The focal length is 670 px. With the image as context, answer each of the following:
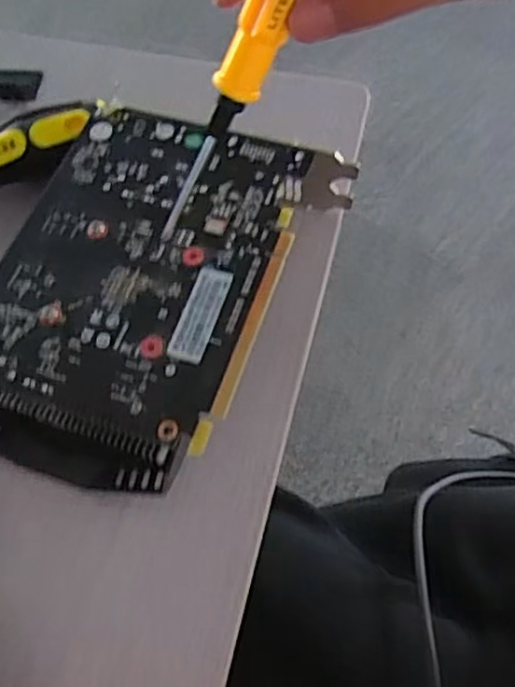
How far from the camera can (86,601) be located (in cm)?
23.9

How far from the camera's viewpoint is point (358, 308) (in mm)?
1195

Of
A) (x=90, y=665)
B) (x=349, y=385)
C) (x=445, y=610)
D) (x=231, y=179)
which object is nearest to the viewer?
(x=90, y=665)

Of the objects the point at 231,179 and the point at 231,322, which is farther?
the point at 231,179

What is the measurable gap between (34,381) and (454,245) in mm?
1143

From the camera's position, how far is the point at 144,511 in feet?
0.830

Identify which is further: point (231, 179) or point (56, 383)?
point (231, 179)

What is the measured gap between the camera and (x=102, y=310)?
254 mm

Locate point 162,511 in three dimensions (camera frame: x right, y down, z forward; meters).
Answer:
(-0.036, 0.064, 0.254)

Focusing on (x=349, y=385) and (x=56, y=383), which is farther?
(x=349, y=385)

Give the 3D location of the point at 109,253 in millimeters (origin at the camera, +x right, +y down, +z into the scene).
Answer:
(-61, -37, 268)

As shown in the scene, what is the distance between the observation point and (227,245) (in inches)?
10.59

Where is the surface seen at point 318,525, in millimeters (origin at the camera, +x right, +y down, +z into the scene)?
(37, 112, 423)

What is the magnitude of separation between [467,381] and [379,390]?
0.481 ft

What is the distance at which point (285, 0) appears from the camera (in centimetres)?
18.6

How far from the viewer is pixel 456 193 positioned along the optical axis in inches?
52.36

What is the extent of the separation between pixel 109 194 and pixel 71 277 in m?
0.046

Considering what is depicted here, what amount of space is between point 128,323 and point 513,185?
49.53 inches

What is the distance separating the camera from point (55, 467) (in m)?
0.260

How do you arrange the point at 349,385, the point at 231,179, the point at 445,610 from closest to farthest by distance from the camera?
the point at 231,179 → the point at 445,610 → the point at 349,385

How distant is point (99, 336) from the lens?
249 millimetres

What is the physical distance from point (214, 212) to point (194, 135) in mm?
45
